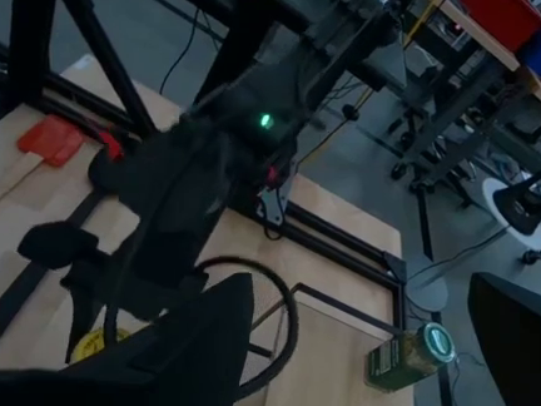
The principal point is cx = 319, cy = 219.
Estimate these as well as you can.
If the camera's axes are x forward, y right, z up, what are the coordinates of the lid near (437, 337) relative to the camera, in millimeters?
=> (435, 122, -126)
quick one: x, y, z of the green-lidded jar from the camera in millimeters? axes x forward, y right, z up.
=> (438, 90, -151)
